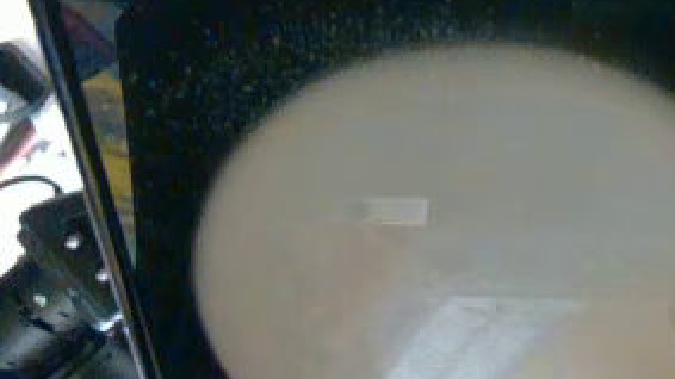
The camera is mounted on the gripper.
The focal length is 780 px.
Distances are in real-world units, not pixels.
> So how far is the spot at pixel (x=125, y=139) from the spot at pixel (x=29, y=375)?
47.2 cm.
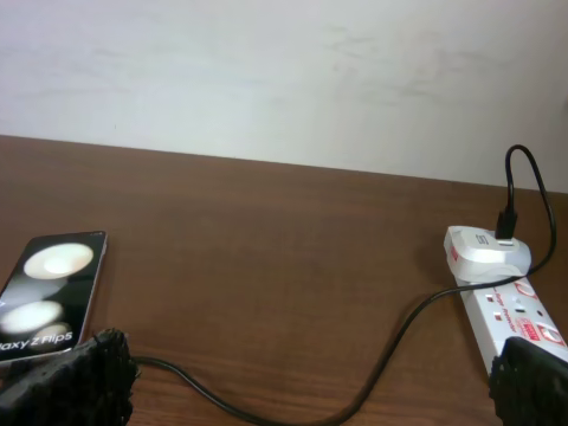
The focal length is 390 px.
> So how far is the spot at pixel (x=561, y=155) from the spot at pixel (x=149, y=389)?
63.5 cm.
